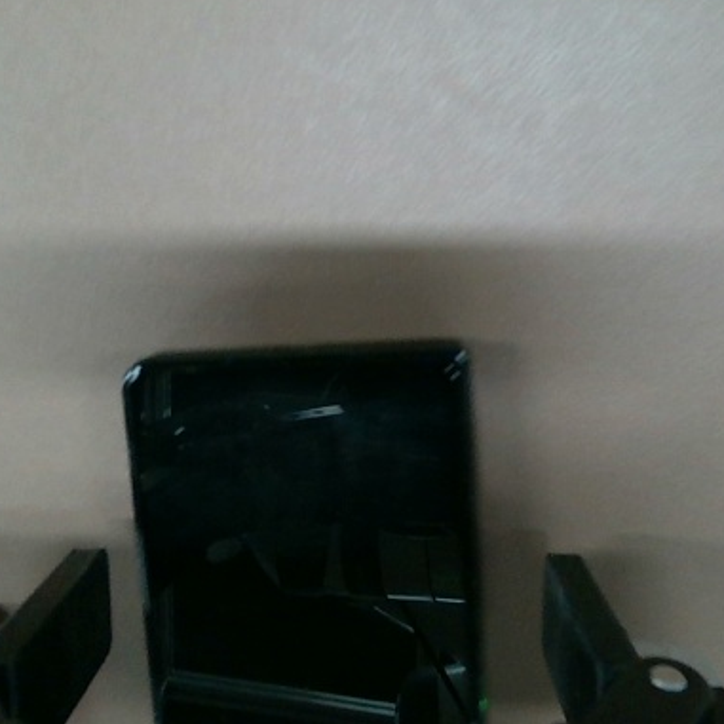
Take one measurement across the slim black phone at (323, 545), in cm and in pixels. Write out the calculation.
True span ≈ 7.0 cm
Opposite edges: (141, 554), (477, 538)
Apparent span = √((477 − 141)² + (554 − 538)²) = 336 px
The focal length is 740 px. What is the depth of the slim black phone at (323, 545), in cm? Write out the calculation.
Depth = focal length × true span ÷ apparent span = 740 × 7.0 ÷ 336 = 15.4 cm
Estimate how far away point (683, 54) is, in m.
0.143
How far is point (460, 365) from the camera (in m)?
0.143
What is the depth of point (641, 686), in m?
0.102
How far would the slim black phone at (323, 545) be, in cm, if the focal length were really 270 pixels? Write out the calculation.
Depth = focal length × true span ÷ apparent span = 270 × 7.0 ÷ 336 = 5.6 cm
